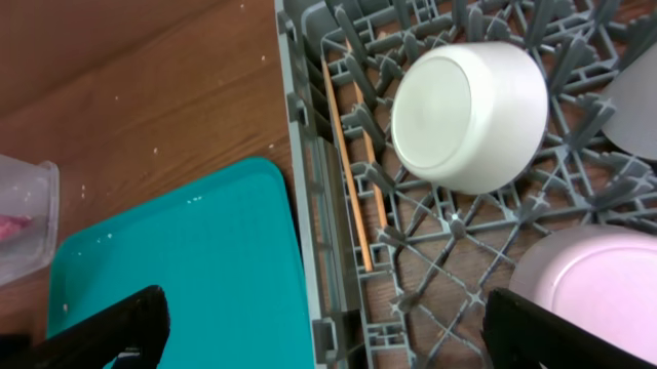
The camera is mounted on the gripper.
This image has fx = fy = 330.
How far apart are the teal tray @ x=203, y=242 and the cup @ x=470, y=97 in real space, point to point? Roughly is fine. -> 34 centimeters
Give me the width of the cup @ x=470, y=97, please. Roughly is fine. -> 11 centimeters
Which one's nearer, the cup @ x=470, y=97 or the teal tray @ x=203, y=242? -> the cup
